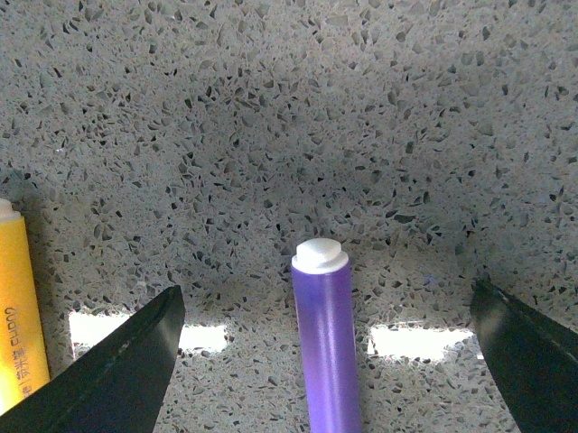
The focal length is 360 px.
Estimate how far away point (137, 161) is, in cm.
10.0
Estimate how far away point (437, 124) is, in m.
0.093
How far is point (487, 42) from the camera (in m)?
0.088
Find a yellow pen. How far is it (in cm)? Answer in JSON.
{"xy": [23, 352], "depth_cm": 10.4}
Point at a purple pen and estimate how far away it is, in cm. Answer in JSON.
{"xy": [320, 265], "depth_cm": 9.2}
